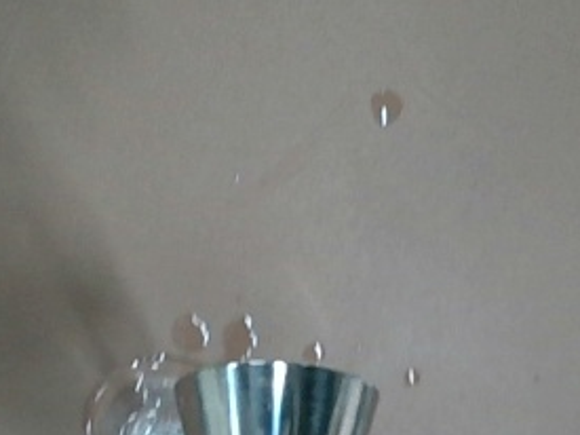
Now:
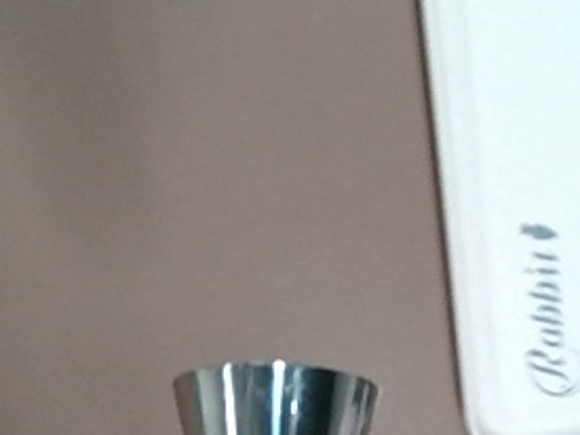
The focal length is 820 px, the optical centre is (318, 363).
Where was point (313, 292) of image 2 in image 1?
out of view
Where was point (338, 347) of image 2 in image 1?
out of view
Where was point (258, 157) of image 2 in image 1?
out of view
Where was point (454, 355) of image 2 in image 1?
out of view
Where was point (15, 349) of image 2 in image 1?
out of view
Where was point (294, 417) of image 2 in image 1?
moved
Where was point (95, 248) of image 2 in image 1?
out of view
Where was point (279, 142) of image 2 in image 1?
out of view
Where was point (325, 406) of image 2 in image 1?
moved
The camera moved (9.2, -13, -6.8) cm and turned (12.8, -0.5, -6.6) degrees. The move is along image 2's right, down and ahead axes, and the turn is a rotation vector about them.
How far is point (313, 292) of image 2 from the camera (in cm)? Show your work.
In image 1: out of view, so can't triangulate
Estimated depth ≈ 37.3 cm
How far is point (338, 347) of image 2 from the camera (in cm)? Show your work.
In image 1: out of view, so can't triangulate
Estimated depth ≈ 38.3 cm
